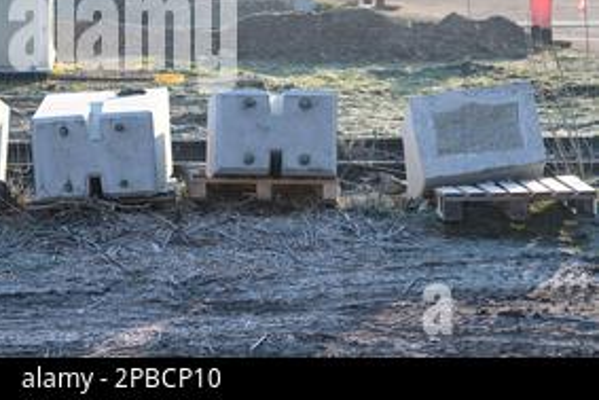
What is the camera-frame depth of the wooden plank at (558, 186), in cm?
1605.8
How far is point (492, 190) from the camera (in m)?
16.10
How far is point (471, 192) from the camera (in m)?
16.06
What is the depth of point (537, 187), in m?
16.09
